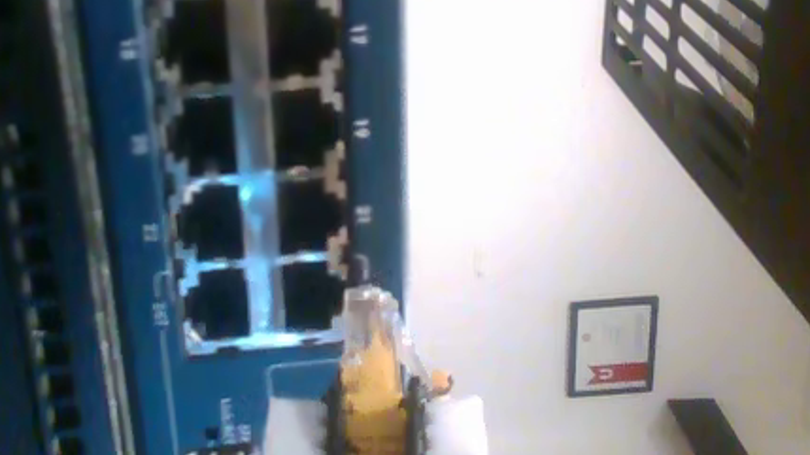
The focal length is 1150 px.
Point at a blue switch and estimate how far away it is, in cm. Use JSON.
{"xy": [91, 10], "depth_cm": 15.4}
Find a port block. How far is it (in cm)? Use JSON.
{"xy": [244, 50], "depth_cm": 16.0}
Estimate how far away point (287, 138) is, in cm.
16.7
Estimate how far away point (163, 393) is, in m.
0.182
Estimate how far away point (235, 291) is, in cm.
17.7
